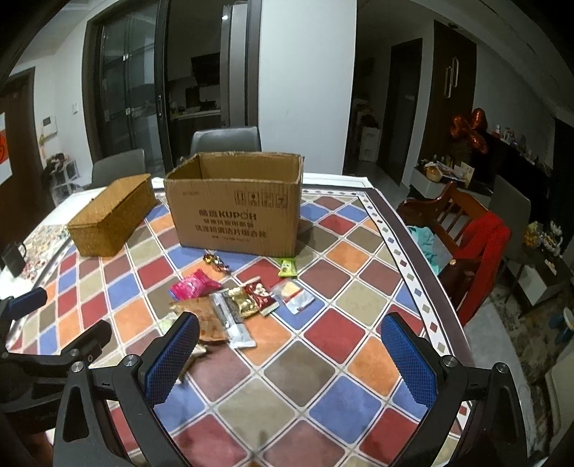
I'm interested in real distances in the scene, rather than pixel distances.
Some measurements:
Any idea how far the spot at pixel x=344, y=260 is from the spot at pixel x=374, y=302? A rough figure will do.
roughly 0.1 metres
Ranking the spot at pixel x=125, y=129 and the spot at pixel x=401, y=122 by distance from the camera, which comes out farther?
the spot at pixel x=401, y=122
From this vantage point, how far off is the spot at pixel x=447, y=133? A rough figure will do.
roughly 1.8 metres
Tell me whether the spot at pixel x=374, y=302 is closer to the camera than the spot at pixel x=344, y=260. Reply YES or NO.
YES
